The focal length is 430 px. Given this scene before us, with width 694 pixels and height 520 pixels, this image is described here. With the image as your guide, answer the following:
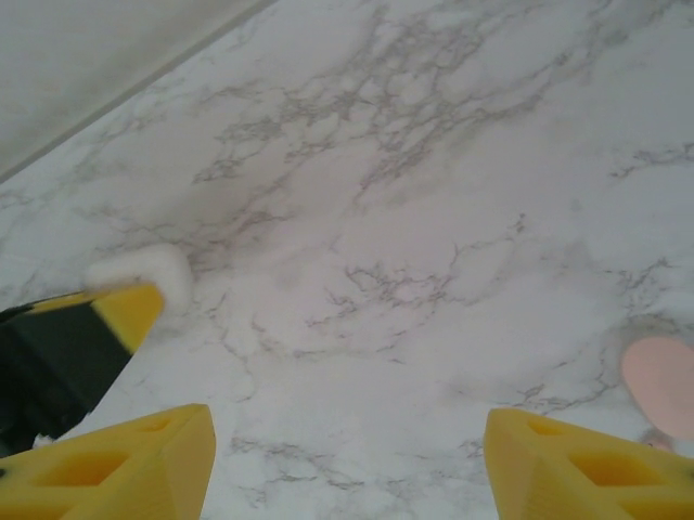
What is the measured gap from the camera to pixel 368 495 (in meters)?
0.316

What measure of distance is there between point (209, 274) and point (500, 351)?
0.280 m

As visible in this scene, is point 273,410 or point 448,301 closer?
point 448,301

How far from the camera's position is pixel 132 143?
52.0 cm

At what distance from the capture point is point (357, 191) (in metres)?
0.379

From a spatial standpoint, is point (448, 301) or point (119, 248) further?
point (119, 248)

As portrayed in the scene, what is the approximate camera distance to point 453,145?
353 mm

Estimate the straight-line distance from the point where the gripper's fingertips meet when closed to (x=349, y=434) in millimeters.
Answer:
259

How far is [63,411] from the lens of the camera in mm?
208

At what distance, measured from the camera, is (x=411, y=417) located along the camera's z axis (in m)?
0.317

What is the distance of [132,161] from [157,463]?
1.717 ft

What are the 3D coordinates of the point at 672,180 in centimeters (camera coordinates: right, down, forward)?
(22.0, -5.4, 28.5)

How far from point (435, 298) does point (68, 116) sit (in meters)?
0.576

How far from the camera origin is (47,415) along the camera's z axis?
20.7 cm

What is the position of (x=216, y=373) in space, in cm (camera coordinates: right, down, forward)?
(-12.4, 10.6, 39.4)

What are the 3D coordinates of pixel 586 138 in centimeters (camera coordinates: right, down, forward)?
(17.7, -9.1, 31.4)

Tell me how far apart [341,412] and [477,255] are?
164 millimetres

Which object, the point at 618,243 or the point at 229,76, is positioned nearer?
the point at 618,243

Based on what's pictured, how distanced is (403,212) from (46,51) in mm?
474

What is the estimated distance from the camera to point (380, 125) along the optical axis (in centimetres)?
38.6

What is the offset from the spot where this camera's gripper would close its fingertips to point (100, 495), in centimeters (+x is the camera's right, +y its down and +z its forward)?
(-3.5, -0.4, -3.7)

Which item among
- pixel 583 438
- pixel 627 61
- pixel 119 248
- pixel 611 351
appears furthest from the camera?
pixel 119 248

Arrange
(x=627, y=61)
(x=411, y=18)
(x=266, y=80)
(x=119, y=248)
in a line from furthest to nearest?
(x=119, y=248) → (x=266, y=80) → (x=411, y=18) → (x=627, y=61)

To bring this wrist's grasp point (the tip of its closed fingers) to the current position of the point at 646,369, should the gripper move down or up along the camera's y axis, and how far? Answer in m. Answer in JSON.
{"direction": "down", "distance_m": 0.029}

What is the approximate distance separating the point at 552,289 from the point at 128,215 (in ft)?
1.482

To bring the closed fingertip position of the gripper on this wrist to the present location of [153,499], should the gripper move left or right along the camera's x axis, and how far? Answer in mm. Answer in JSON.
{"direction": "left", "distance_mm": 32}

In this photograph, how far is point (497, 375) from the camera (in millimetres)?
300
